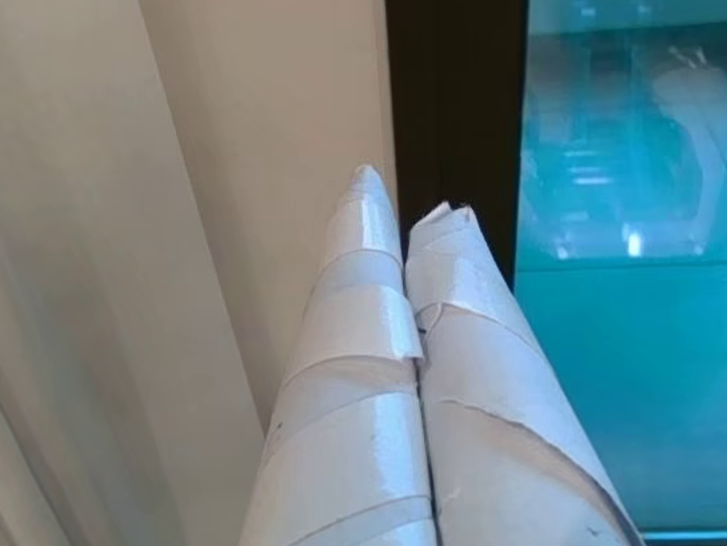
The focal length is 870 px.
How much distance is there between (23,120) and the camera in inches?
21.73

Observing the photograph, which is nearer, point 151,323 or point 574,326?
point 151,323

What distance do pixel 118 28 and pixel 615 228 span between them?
531 mm

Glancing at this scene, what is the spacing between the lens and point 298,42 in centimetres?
57.5

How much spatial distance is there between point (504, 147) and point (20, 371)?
16.79 inches

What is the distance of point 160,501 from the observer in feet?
2.651

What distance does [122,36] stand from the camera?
0.527 meters

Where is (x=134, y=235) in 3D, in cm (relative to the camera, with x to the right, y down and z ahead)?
(-16.5, -2.6, 61.8)

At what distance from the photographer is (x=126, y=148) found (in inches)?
22.64

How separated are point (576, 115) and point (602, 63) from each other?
0.168 feet

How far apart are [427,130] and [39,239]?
1.045ft

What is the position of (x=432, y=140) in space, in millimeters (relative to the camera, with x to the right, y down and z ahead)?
(57, -109, 732)

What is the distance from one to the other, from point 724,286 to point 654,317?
0.079 m

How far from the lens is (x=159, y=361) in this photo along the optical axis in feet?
2.289

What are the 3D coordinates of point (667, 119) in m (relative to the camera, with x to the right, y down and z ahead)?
(0.263, -0.132, 0.768)

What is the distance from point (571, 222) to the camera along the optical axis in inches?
33.67

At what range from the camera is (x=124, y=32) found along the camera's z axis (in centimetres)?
52.7

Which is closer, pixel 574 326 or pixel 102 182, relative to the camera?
pixel 102 182

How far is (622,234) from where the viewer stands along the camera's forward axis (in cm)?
86.6

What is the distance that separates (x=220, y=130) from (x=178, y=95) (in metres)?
0.040
